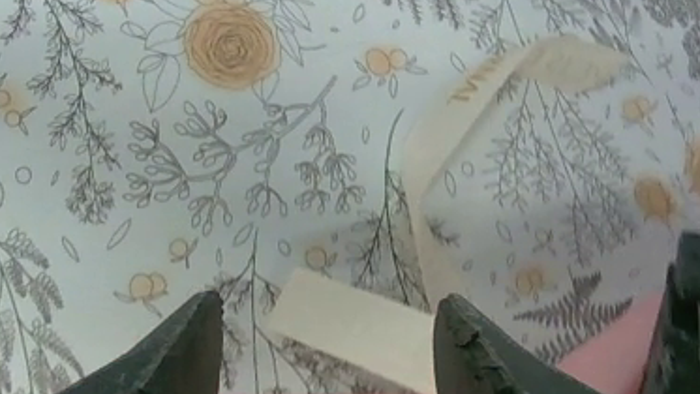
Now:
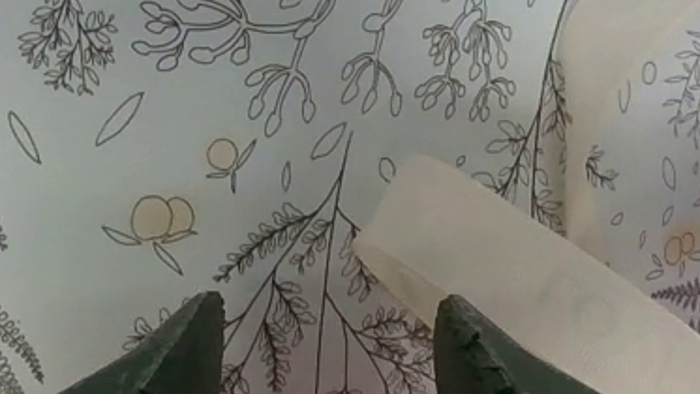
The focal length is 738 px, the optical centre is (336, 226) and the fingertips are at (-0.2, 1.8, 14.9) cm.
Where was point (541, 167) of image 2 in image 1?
[395, 236]
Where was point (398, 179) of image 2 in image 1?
[293, 253]
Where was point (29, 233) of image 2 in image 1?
[74, 299]
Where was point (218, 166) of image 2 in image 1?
[177, 254]
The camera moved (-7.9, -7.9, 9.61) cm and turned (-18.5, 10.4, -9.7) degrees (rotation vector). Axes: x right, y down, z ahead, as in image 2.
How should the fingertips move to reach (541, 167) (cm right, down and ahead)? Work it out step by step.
In image 1: (395, 236)
Lens distortion: small
Corrected for the turn = (395, 236) rotated by (18.5, -10.4, 9.7) degrees = (278, -11)
Shift in x = 278 − 541 = -263 px
Pixels from centre = 278 − 336 = -58 px
Depth = (focal length × move right − pixels from centre × move ahead) ÷ shift = (738 × (-7.9) − (-58) × 9.61) ÷ (-263) = (-5830.2 − (-557.38)) ÷ (-263) = -5272.82 ÷ (-263) = 20.0 cm
Right of the camera = (x − centre x) × depth ÷ focal length = (541 − 336) × 20.0 ÷ 738 = 5.6 cm
Down from the camera = (y − centre y) × depth ÷ focal length = (167 − 226) × 20.0 ÷ 738 = -1.6 cm
From the fingertips = (right, down, depth) − fingertips = (5.6, -1.6, 20.0) − (-0.2, 1.8, 14.9) = (5.8, -3.4, 5.1) cm
Between the fingers? no
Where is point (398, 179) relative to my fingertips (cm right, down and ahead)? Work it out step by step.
In image 1: (293, 253)
Lens distortion: small
Corrected for the turn = (293, 253) rotated by (18.5, -10.4, 9.7) degrees = (167, -14)
Shift in x = 167 − 398 = -231 px
Pixels from centre = 167 − 336 = -169 px
Depth = (focal length × move right − pixels from centre × move ahead) ÷ shift = (738 × (-7.9) − (-169) × 9.61) ÷ (-231) = (-5830.2 − (-1624.09)) ÷ (-231) = -4206.11 ÷ (-231) = 18.2 cm
Right of the camera = (x − centre x) × depth ÷ focal length = (398 − 336) × 18.2 ÷ 738 = 1.5 cm
Down from the camera = (y − centre y) × depth ÷ focal length = (179 − 226) × 18.2 ÷ 738 = -1.2 cm
From the fingertips = (right, down, depth) − fingertips = (1.5, -1.2, 18.2) − (-0.2, 1.8, 14.9) = (1.7, -3.0, 3.3) cm
Between the fingers? no
